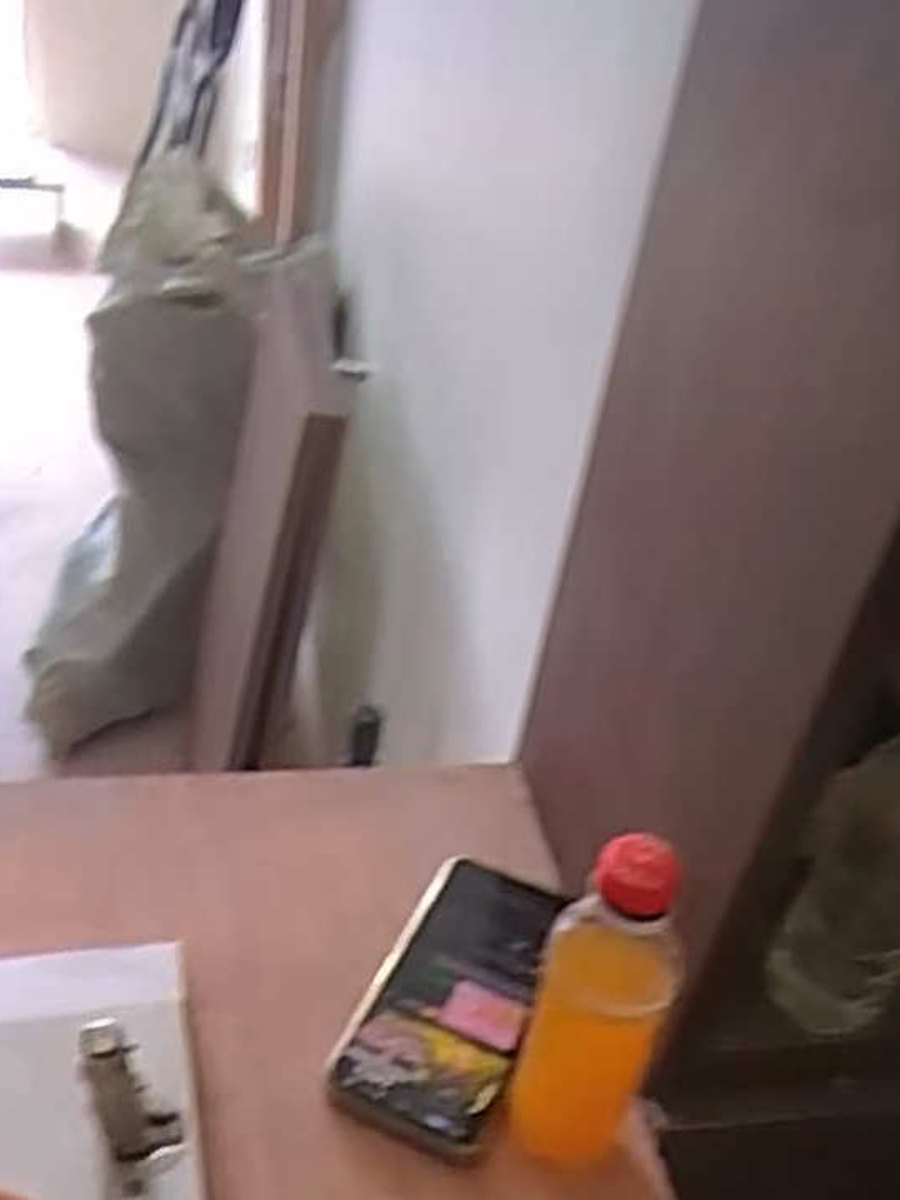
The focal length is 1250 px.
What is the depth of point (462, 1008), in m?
0.621
